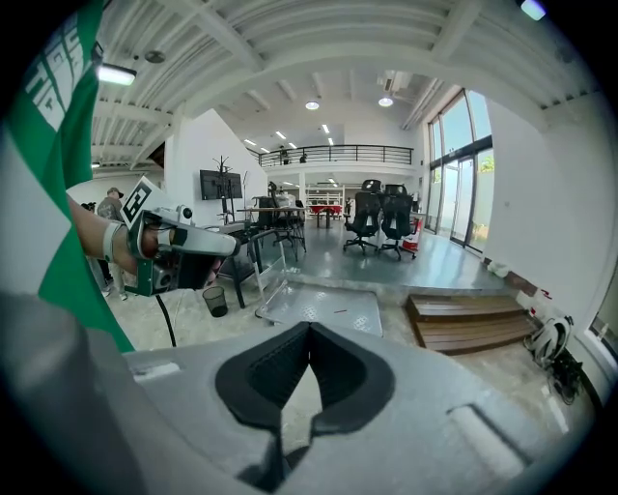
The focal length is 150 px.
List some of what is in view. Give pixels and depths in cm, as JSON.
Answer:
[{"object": "cart", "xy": [323, 307], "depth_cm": 131.8}]

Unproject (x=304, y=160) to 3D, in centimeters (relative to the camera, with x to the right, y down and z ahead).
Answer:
(-28.7, -438.9, 646.4)

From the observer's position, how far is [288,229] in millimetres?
2866

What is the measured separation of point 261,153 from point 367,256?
25.411ft

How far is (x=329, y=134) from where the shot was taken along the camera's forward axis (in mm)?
5844

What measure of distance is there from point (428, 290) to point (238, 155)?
5.431m

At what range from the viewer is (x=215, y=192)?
3035 mm

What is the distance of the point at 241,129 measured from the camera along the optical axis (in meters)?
5.606

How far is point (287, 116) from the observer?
5.229m

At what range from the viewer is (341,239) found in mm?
3346

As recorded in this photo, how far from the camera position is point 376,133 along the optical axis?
541.4 cm

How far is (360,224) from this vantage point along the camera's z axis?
7.449 feet

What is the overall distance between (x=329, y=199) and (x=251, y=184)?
152.64 inches

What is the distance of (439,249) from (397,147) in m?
5.558

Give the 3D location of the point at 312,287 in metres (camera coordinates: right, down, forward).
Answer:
(0.021, 0.436, 1.648)

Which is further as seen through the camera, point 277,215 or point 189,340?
point 277,215

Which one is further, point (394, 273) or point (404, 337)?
point (394, 273)

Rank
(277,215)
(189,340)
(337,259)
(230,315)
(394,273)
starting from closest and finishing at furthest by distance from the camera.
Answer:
1. (189,340)
2. (230,315)
3. (394,273)
4. (337,259)
5. (277,215)
